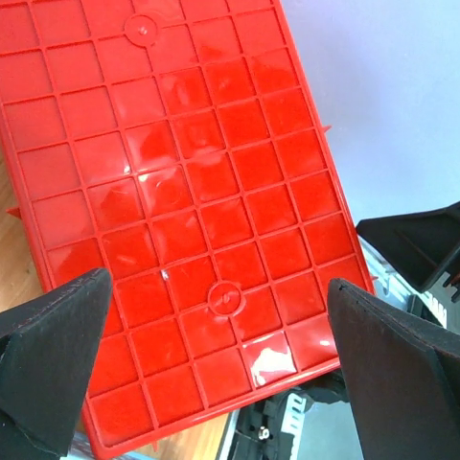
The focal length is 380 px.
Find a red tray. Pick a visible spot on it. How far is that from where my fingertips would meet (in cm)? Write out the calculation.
Where the fingertips would meet: pixel (216, 280), depth ≈ 14.9 cm
Red tray: pixel (162, 138), depth ≈ 30.3 cm
Forward = object depth - fingertip depth = 30.3 - 14.9 = 15.4 cm
Right of the fingertips ≈ -4.5 cm
Down from the fingertips ≈ -9.5 cm
Total distance = √(forward² + right² + down²) = √(15.4² + (-4.5)² + (-9.5)²) = 18.6 cm
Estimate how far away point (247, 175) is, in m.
0.314
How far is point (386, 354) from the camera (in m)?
0.094
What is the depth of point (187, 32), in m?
0.315
